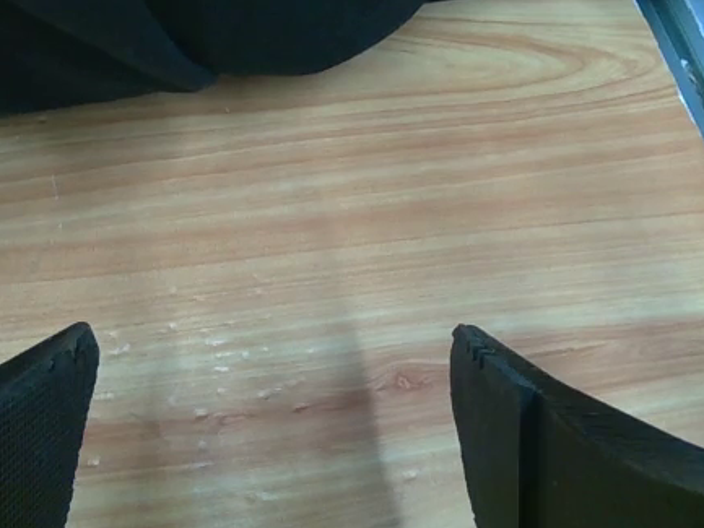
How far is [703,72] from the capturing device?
0.294 meters

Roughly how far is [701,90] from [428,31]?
0.380ft

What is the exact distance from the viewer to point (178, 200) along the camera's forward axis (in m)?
0.210

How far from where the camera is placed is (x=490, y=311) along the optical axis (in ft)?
0.733

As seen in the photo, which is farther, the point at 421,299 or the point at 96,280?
the point at 421,299

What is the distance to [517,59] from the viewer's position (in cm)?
27.0

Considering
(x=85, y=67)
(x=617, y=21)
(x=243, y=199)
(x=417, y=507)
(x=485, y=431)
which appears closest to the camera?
(x=485, y=431)

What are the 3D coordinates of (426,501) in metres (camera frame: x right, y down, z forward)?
(0.020, 0.065, 0.195)

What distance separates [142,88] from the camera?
193 mm

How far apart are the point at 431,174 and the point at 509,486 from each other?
14.5 cm

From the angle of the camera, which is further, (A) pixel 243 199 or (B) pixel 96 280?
(A) pixel 243 199

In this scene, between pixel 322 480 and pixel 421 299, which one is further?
pixel 421 299

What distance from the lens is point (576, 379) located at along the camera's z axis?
223mm

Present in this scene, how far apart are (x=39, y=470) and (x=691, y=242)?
22.8cm

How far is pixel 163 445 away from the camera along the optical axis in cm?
18.2

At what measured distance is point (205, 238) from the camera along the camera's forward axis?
0.208 m

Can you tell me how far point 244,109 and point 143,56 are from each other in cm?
7.9

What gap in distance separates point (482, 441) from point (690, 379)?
0.138m

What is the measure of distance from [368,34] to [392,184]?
5.2 centimetres

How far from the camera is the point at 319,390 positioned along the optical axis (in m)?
0.199

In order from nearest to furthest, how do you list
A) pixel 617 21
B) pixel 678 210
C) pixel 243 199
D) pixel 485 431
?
pixel 485 431
pixel 243 199
pixel 678 210
pixel 617 21

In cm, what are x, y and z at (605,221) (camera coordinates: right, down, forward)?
(8.8, -1.5, 25.0)

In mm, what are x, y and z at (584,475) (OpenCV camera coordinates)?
(26, 24, 82)
